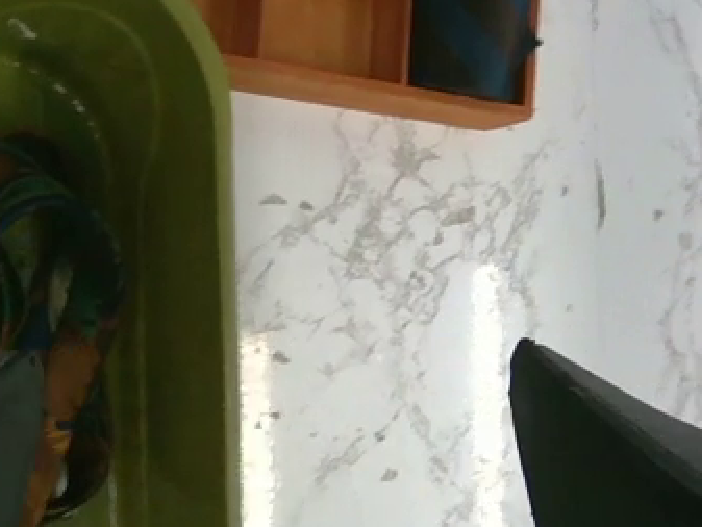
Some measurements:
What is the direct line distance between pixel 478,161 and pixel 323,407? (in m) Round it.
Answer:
0.19 m
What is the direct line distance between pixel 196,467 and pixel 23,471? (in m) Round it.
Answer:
0.19 m
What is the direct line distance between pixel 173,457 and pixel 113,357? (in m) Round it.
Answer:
0.08 m
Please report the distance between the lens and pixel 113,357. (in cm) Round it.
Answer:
40 cm
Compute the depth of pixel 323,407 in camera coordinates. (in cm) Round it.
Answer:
49 cm
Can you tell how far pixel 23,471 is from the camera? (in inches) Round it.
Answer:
5 in
